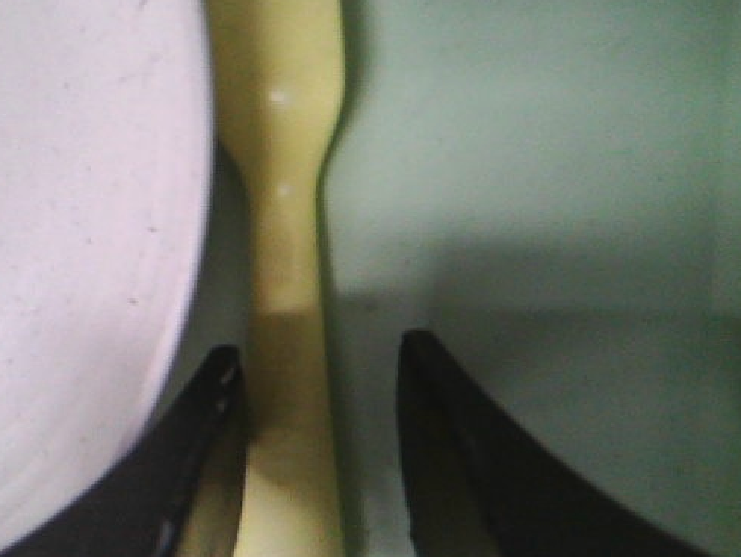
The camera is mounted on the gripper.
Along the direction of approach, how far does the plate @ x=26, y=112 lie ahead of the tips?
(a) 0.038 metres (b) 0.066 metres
a

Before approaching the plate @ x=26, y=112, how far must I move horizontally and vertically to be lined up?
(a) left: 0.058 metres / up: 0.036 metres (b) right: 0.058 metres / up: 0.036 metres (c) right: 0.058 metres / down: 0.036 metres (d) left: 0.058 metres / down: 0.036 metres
a

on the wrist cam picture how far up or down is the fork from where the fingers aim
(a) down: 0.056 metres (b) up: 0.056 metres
b

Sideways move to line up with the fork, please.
left: 0.010 metres

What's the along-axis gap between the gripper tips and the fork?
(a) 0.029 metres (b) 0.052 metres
a

